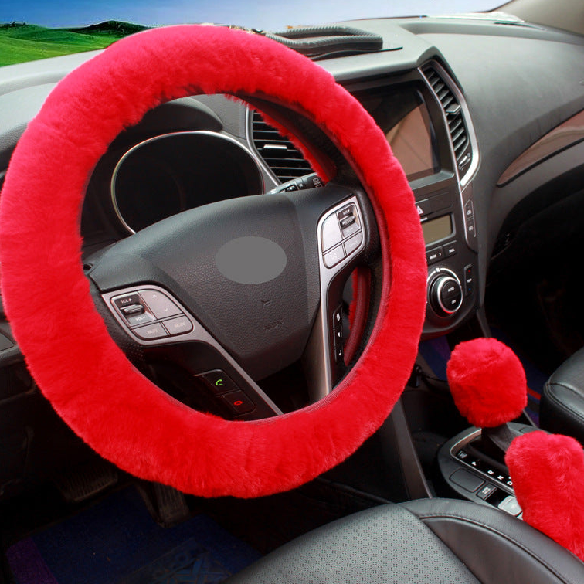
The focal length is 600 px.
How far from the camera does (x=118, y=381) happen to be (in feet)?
1.59

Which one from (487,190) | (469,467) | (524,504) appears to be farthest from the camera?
(487,190)

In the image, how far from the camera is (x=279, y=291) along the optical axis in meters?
0.63

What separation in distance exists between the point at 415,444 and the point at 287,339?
0.85 m

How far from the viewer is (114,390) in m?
0.48

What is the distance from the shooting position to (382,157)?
0.65 m

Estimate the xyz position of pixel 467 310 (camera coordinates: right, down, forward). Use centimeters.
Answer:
(38, 4, 129)

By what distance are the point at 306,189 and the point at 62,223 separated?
32 cm

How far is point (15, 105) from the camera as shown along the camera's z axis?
0.78 m

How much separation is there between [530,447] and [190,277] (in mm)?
456

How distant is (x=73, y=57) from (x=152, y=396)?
2.34 feet

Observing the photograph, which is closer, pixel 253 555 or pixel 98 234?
pixel 98 234

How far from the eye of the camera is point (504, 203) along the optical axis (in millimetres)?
1469

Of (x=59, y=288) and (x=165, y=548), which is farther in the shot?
(x=165, y=548)

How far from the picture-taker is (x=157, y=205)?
96 cm

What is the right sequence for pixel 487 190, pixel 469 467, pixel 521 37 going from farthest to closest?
1. pixel 521 37
2. pixel 487 190
3. pixel 469 467

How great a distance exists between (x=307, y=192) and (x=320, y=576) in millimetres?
465

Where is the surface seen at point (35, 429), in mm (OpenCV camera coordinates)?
(-414, 222, 965)

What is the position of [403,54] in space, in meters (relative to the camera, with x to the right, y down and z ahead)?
(0.23, -0.48, 1.21)

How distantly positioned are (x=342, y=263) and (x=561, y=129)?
3.79ft

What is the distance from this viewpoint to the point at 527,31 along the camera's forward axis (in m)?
1.65

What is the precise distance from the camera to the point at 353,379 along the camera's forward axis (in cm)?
63
